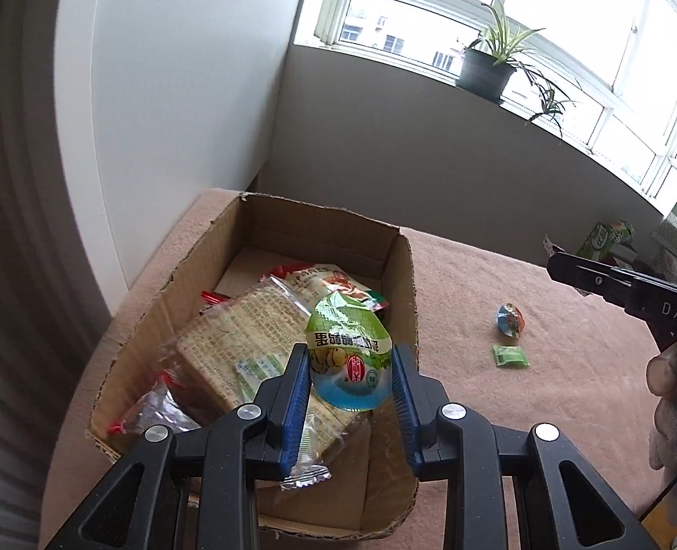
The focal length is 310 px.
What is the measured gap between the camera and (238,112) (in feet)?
1.47

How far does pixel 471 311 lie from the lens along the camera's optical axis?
32.5 centimetres

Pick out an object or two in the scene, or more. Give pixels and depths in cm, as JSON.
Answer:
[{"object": "green carton", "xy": [606, 236], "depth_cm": 76.7}, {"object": "green-lidded jelly cup", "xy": [349, 361], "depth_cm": 10.5}, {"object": "large cracker pack", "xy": [245, 340], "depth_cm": 17.1}, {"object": "open cardboard box", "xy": [403, 290], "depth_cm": 24.9}, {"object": "potted plant", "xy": [489, 66], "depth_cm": 57.5}, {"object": "red-and-blue jelly cup", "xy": [512, 321], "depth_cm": 30.0}]

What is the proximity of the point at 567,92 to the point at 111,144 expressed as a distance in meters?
1.91

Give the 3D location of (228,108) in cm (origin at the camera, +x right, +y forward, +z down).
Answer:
(-16.8, 40.3, -24.8)

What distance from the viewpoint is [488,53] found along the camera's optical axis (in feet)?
1.87

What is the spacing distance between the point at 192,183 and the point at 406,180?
0.59 meters

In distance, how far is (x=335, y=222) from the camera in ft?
0.97

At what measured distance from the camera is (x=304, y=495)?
0.16 metres

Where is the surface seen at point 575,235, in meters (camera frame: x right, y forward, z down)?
(0.828, 0.862, -0.138)

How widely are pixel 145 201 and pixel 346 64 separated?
58.8 centimetres

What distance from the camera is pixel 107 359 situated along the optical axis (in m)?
0.19

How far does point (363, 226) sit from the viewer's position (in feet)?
0.96

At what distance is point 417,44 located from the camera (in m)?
1.13

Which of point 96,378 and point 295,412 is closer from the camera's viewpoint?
point 295,412

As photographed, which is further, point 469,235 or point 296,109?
point 469,235

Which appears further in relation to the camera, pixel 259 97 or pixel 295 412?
pixel 259 97

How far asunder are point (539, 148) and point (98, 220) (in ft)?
3.13
